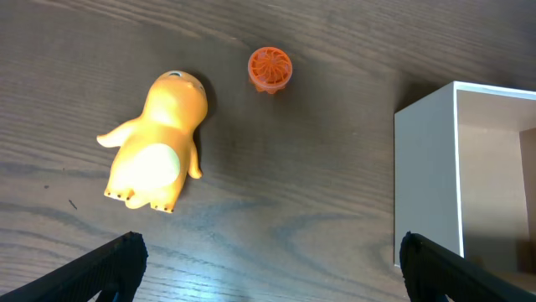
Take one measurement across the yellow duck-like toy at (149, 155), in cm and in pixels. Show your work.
True size ≈ 11.6 cm
Edges: (145, 204), (156, 80)
Size in pixels = sqrt((156 - 145)^2 + (204 - 80)^2) = 124 px
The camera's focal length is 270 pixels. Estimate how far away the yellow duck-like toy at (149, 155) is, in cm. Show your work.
Depth = focal length * true size / size in pixels = 270 * 11.6 / 124 = 25.3 cm
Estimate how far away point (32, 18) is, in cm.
31.5
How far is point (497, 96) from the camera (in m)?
0.265
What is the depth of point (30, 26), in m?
0.313
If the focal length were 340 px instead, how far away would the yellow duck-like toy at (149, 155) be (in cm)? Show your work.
Depth = focal length * true size / size in pixels = 340 * 11.6 / 124 = 31.8 cm
